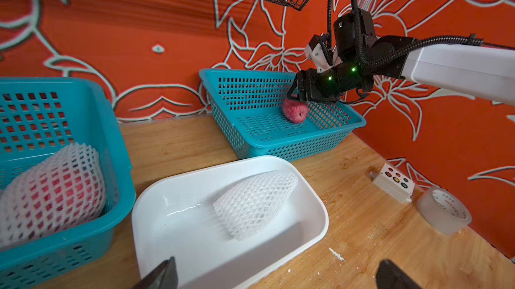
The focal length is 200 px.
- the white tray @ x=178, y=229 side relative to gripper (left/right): left
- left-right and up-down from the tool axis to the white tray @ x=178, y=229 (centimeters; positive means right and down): -14.2, 12.8
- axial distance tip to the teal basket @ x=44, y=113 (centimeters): 21.9
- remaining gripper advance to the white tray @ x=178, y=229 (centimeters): 14.7
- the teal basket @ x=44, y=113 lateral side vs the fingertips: left
